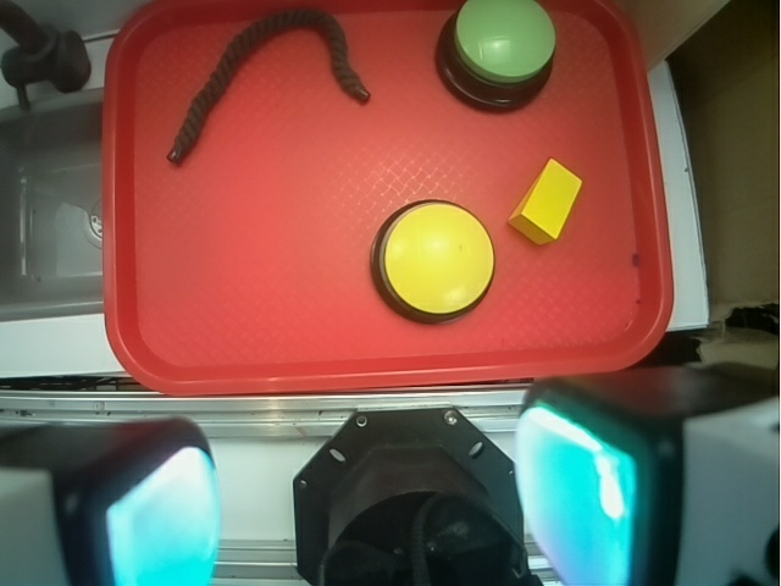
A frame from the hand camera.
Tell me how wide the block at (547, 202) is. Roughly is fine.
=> approx. 0.03 metres
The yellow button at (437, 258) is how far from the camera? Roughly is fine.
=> approx. 0.26 metres
